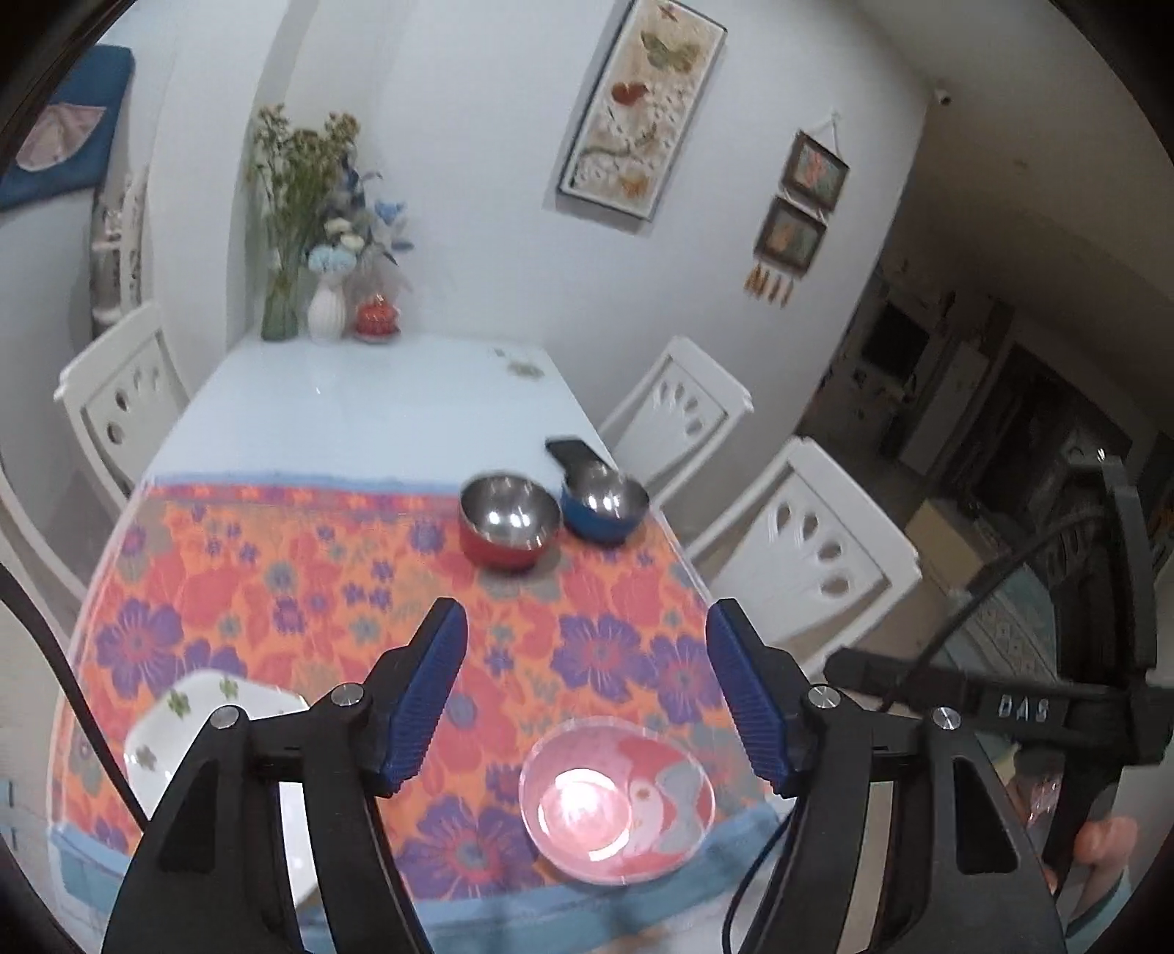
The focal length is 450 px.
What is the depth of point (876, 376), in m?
3.58
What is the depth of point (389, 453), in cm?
62.3
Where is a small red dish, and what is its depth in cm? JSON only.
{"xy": [617, 806], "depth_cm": 31.9}
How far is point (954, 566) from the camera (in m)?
2.27
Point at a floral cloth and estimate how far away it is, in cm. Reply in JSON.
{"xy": [287, 588], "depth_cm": 38.5}
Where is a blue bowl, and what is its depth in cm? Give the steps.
Location: (605, 492)
Edges: (564, 486), (639, 525)
Apparent size = √((639 - 564)² + (525 - 486)²) = 85 px
Physical size ≈ 11.5 cm
Depth = focal length × physical size / apparent size = 450 × 11.5 / 85 = 60.9 cm
